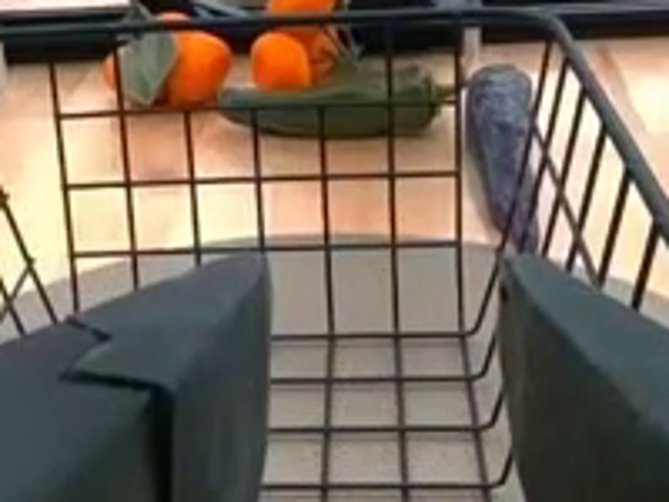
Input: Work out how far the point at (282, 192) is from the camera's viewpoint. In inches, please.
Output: 22.0 inches
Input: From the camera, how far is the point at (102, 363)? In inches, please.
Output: 2.7 inches
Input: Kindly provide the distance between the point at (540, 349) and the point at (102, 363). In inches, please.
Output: 1.5 inches
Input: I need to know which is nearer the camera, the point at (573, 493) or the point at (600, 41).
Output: the point at (573, 493)
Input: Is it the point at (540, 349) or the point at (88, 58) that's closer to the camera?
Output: the point at (540, 349)
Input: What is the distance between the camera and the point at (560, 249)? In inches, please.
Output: 18.7 inches
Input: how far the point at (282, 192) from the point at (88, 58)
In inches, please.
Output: 10.8 inches
